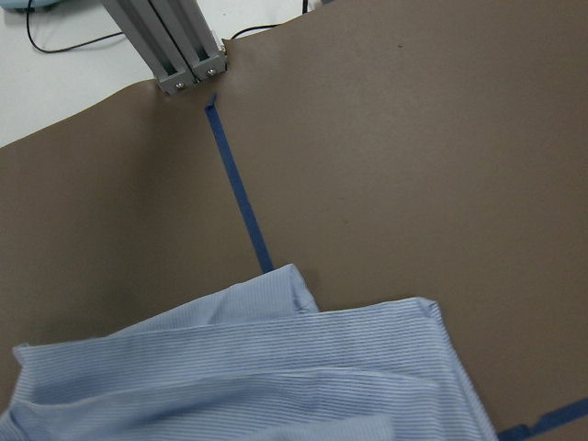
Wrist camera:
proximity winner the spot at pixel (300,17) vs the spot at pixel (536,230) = spot at pixel (536,230)
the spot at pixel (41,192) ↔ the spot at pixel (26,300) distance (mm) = 103
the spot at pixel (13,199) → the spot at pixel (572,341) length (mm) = 492
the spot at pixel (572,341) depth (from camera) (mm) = 297
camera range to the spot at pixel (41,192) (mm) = 407
